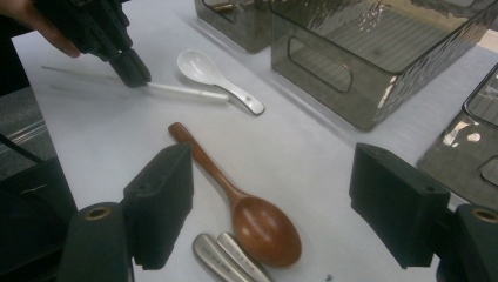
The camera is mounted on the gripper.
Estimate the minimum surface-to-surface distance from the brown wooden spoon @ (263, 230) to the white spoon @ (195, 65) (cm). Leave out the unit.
6.5
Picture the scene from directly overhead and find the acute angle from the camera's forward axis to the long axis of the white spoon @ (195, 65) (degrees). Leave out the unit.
53
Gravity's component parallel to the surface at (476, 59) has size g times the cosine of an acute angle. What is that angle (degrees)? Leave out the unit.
90
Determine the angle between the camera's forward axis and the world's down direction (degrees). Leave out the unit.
37
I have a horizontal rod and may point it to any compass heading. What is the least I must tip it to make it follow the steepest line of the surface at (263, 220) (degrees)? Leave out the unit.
9
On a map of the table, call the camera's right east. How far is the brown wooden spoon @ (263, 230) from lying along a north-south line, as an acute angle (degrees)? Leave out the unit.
38
